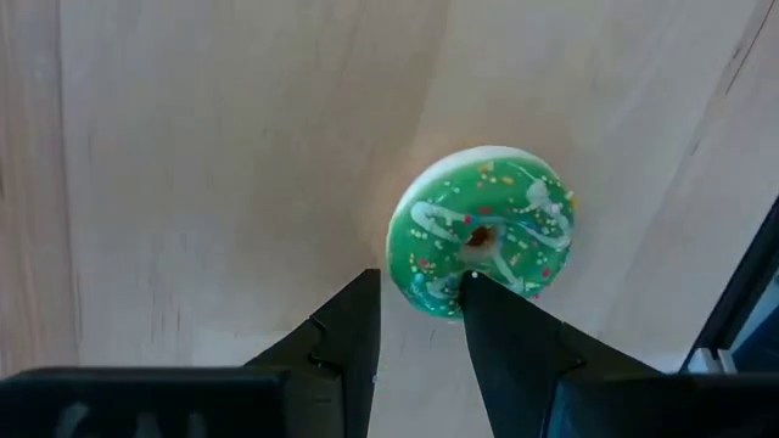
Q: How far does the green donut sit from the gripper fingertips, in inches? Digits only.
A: 1.0
